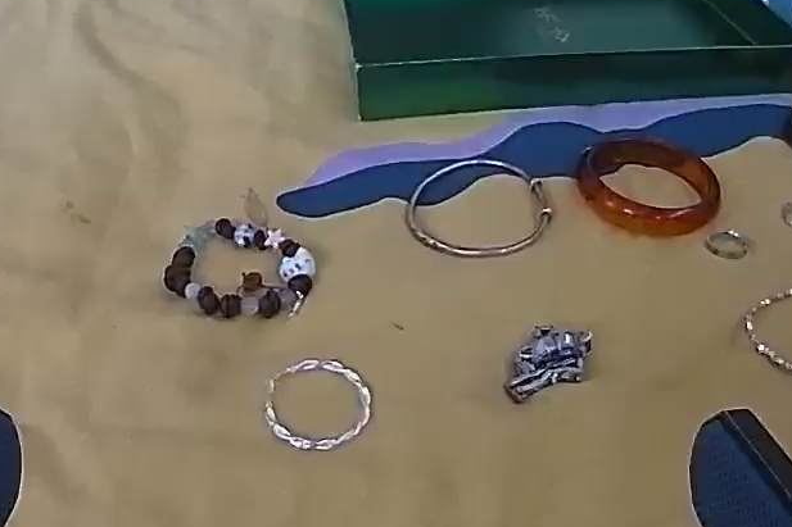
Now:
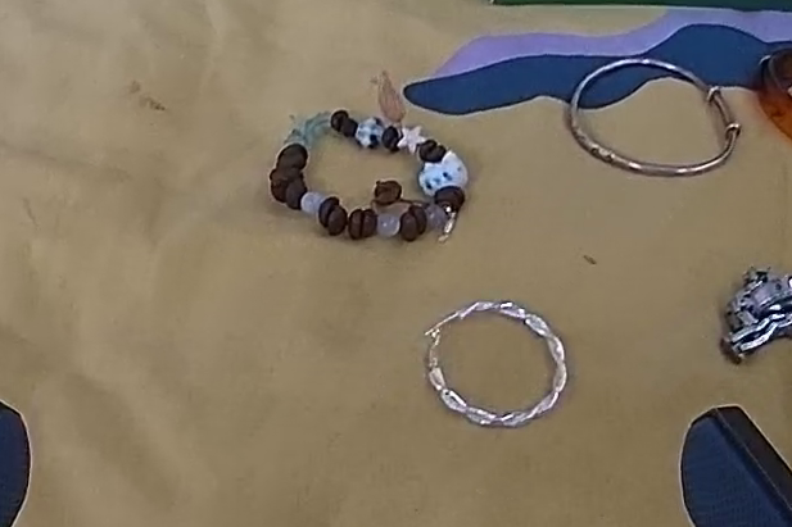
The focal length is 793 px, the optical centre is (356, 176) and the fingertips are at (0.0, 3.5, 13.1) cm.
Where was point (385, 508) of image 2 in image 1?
[225, 505]
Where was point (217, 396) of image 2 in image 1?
[111, 431]
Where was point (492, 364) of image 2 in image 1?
[313, 406]
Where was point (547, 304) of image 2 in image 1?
[362, 361]
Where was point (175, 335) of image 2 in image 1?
[86, 389]
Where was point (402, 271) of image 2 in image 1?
[256, 340]
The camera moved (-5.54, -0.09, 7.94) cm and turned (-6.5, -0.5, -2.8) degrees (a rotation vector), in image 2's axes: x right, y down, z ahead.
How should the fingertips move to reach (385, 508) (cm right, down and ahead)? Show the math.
Match in image 1: (225, 505)
Lens distortion: too large to triangulate
Depth by eye ~ 18.5 cm
Right of the camera ~ 0.7 cm
Down from the camera ~ 8.3 cm
From the fingertips = (right, down, depth) - fingertips = (0.7, 8.3, 18.5) - (0.0, 3.5, 13.1) = (0.7, 4.8, 5.4) cm
Between the fingers? no
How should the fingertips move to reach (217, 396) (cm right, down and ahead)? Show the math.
Match in image 1: (111, 431)
Lens distortion: too large to triangulate
Depth by eye ~ 21.0 cm
Right of the camera ~ -3.8 cm
Down from the camera ~ 6.1 cm
From the fingertips = (right, down, depth) - fingertips = (-3.8, 6.1, 21.0) - (0.0, 3.5, 13.1) = (-3.8, 2.6, 7.9) cm
Between the fingers? no
